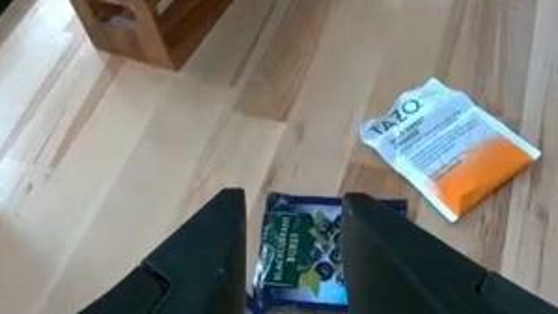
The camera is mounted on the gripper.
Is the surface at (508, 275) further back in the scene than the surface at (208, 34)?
No

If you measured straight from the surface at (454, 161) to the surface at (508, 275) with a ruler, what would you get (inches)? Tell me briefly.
The distance separating the surface at (454, 161) and the surface at (508, 275) is roughly 2.7 inches.

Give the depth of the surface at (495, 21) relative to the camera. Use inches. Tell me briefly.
The distance from the camera to the surface at (495, 21) is 15.7 inches.

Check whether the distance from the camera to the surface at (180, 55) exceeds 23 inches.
No

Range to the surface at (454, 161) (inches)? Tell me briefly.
The estimated depth of the surface at (454, 161) from the camera is 13.3 inches.

